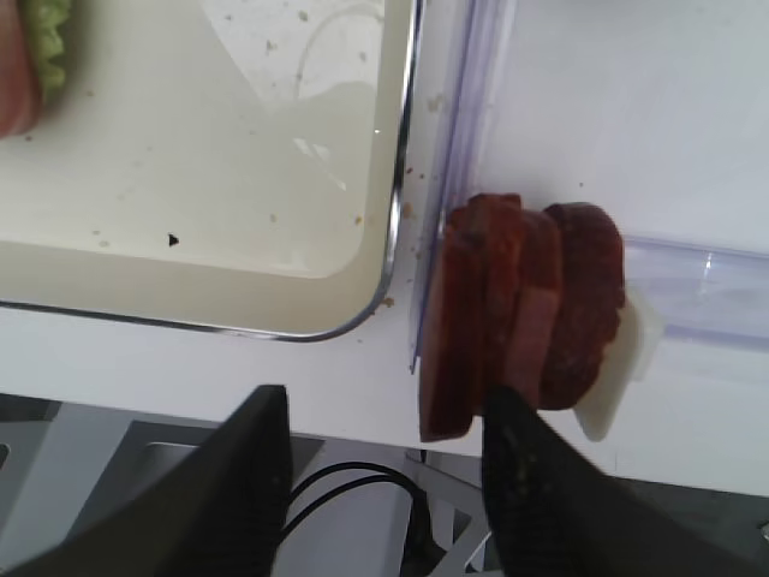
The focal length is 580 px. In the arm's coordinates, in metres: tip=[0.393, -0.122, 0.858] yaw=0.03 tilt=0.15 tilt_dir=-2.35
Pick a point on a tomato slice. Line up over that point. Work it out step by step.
Tomato slice: pixel (19, 89)
Spot straight below the gripper: (414, 247)
Gap right in the picture ≈ -0.105 m
Gap up in the picture ≈ 0.054 m
Picture right, in the arm's axes = (cos(yaw), sin(yaw)) = (cos(0.03), sin(0.03)) = (1.000, 0.030)
Picture up, in the arm's axes = (-sin(yaw), cos(yaw)) = (-0.030, 1.000)
Move = gap right * picture right + gap up * picture up = -0.105 * (1.000, 0.030) + 0.054 * (-0.030, 1.000) = (-0.107, 0.051) m
Goal = tip + move = (0.393, -0.122) + (-0.107, 0.051) = (0.286, -0.071) m
Distance to move = sqrt((-0.107)^2 + 0.051^2) = 0.119 m
Already lined up (within 0.02 m)? 0.119 >= 0.02, so no
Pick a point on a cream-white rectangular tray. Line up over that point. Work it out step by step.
Cream-white rectangular tray: pixel (207, 183)
Spot straight below the gripper: (414, 247)
Gap right in the picture ≈ -0.067 m
Gap up in the picture ≈ 0.021 m
Picture right, in the arm's axes = (cos(yaw), sin(yaw)) = (cos(0.03), sin(0.03)) = (1.000, 0.030)
Picture up, in the arm's axes = (-sin(yaw), cos(yaw)) = (-0.030, 1.000)
Move = gap right * picture right + gap up * picture up = -0.067 * (1.000, 0.030) + 0.021 * (-0.030, 1.000) = (-0.068, 0.019) m
Goal = tip + move = (0.393, -0.122) + (-0.068, 0.019) = (0.325, -0.103) m
Distance to move = sqrt((-0.068)^2 + 0.019^2) = 0.071 m
Already lined up (within 0.02 m)? 0.071 >= 0.02, so no
